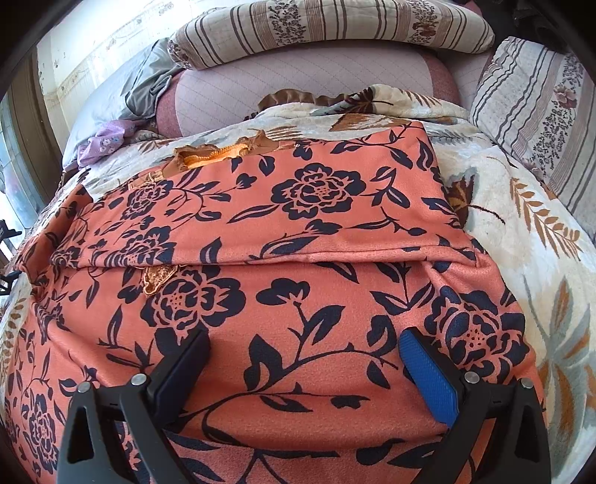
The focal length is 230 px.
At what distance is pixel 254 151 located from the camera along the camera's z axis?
24.3 cm

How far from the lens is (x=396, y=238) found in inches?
4.74

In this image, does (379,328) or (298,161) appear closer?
(379,328)

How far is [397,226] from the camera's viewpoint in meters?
0.137

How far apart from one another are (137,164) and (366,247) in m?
0.489

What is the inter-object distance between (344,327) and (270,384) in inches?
1.73

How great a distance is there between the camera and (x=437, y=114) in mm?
339

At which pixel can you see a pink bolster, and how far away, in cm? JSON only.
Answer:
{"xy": [298, 86], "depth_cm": 37.6}

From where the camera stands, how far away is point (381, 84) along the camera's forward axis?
32.7cm

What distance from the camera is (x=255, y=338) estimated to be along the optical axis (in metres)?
0.107

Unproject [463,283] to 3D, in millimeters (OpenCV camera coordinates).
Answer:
(88, 12, 102)

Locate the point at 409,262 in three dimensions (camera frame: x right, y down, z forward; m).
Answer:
(0.064, 0.000, 0.128)

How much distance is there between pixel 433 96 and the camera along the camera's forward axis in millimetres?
360

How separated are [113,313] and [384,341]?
0.177 meters

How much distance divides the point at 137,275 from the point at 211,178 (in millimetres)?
123

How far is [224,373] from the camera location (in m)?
0.095

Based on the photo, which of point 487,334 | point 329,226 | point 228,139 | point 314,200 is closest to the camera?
point 487,334

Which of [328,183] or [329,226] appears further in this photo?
[328,183]
